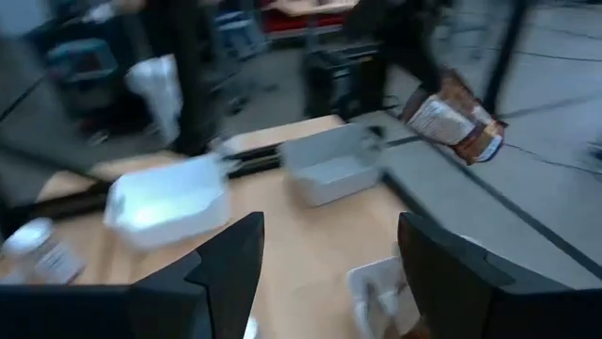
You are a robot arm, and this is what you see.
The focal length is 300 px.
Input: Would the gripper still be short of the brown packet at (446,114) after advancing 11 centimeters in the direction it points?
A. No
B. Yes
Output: B.
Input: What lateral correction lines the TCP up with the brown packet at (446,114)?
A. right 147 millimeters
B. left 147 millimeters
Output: A.
